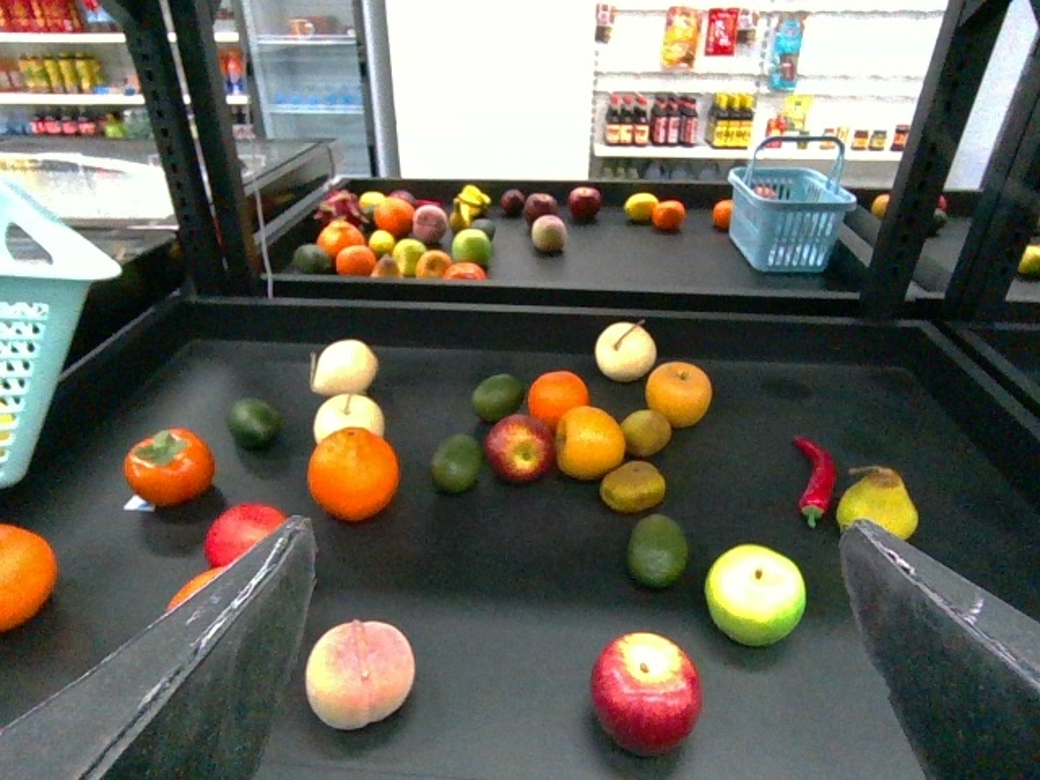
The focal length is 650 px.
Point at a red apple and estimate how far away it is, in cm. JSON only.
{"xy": [645, 693], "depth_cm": 46.3}
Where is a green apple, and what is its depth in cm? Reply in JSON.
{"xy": [756, 593], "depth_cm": 55.1}
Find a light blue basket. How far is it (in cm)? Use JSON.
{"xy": [33, 342], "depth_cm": 59.0}
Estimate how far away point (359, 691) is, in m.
0.47
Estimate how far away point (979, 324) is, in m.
1.06
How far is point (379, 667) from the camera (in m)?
0.48
